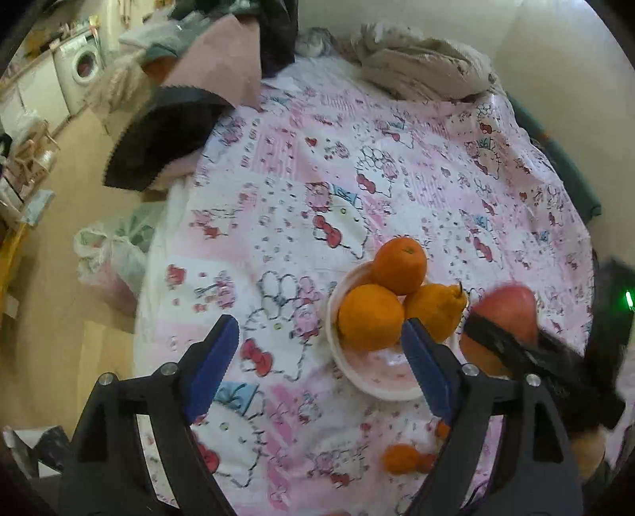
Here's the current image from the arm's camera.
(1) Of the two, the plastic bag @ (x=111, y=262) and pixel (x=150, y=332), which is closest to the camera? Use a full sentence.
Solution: The plastic bag @ (x=111, y=262) and pixel (x=150, y=332) differ in depth, and the closer of them is pixel (x=150, y=332).
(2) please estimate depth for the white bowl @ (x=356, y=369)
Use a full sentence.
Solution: Relative to the camera, the white bowl @ (x=356, y=369) sits at a depth of 272 millimetres.
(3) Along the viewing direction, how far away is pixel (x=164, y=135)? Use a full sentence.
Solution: The distance between the lens and pixel (x=164, y=135) is 298 millimetres.
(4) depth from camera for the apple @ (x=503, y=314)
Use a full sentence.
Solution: The estimated depth of the apple @ (x=503, y=314) from the camera is 138 millimetres.
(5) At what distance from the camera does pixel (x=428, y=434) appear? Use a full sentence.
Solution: Pixel (x=428, y=434) appears at a camera distance of 247 millimetres.
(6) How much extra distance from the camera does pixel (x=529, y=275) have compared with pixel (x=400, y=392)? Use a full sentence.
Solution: The depth of pixel (x=529, y=275) minus the depth of pixel (x=400, y=392) comes out to 164 millimetres.
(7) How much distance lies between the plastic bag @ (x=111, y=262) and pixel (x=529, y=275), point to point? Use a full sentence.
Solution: In the real scene, the plastic bag @ (x=111, y=262) and pixel (x=529, y=275) are separated by 1065 millimetres, point to point.
